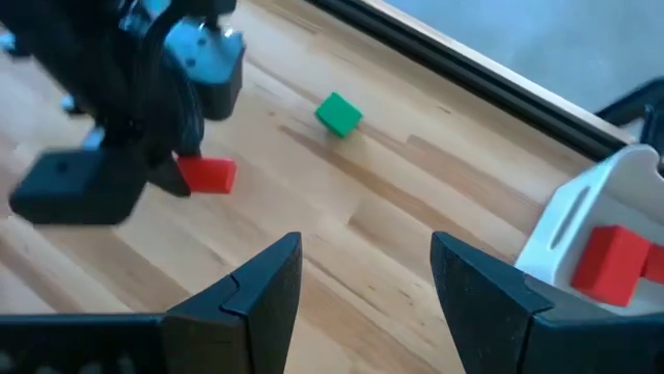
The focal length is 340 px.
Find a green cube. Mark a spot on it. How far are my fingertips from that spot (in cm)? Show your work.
Where the fingertips would meet: pixel (370, 245), depth ≈ 10.9 cm
Green cube: pixel (337, 114), depth ≈ 32.7 cm
Ahead = object depth − fingertip depth = 32.7 − 10.9 = 21.8 cm
Right of the fingertips ≈ -1.1 cm
Down from the fingertips ≈ -9.0 cm
Straight-line distance = √(ahead² + right² + down²) = √(21.8² + (-1.1)² + (-9.0)²) = 23.6 cm
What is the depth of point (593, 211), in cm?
31.4
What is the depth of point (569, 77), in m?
1.204
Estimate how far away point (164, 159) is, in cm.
21.4
